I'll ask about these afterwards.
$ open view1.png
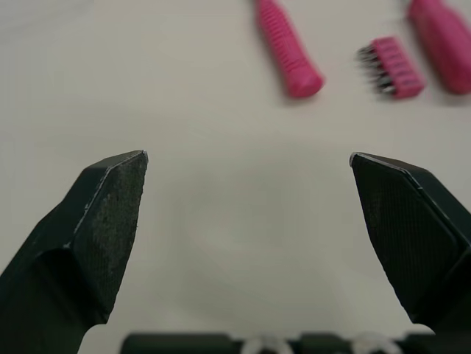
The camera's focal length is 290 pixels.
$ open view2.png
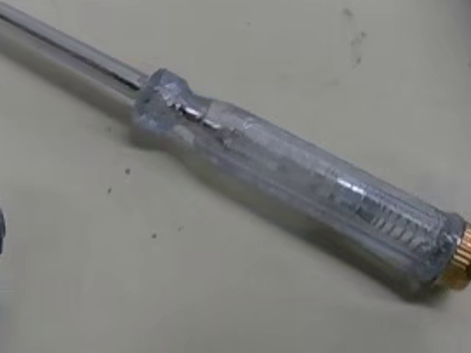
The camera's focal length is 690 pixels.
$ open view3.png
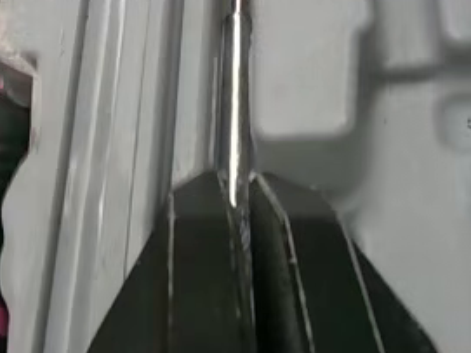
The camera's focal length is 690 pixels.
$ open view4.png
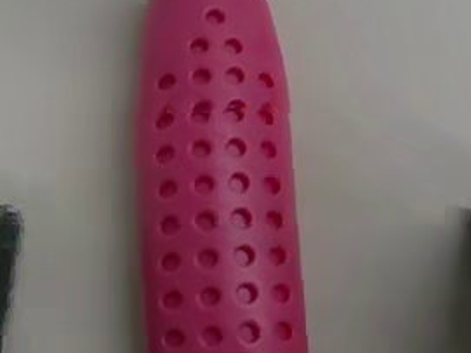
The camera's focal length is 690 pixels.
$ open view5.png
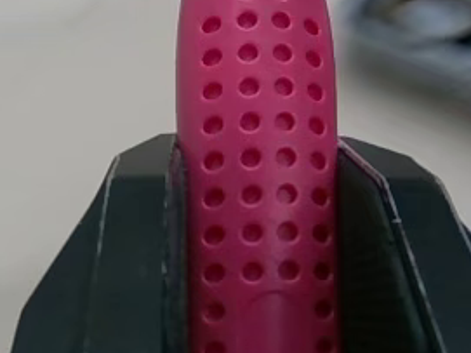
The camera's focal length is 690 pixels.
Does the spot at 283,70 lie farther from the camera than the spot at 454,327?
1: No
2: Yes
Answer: 2
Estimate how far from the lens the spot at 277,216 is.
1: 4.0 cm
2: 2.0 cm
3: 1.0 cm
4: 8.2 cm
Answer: 4
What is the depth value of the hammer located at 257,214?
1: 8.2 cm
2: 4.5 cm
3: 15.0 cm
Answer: 1
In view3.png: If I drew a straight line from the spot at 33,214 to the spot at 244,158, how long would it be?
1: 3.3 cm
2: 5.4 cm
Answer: 1
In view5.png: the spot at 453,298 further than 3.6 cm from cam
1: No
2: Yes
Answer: 2
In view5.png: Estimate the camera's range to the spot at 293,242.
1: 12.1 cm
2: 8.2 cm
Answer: 2
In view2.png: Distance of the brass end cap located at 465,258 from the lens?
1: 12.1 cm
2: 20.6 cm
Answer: 1
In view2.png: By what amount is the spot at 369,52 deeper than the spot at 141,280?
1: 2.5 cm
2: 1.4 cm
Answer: 1
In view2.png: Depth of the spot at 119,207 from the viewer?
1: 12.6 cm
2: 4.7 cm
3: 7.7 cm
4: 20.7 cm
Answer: 1
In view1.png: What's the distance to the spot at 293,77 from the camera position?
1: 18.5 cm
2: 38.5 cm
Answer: 1
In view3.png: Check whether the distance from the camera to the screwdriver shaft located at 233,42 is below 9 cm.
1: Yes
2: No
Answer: 2
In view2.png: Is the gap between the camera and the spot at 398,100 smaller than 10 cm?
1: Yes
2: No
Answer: 2
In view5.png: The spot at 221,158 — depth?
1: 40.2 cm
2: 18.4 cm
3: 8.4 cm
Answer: 3
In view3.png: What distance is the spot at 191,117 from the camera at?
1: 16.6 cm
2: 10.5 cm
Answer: 2
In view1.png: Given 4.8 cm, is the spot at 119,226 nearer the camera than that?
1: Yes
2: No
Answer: 2
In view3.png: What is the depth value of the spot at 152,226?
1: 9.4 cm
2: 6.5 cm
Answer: 1
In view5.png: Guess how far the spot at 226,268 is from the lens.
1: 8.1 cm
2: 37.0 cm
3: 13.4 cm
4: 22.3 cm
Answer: 1
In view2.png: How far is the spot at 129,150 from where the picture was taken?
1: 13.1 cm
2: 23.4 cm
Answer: 1
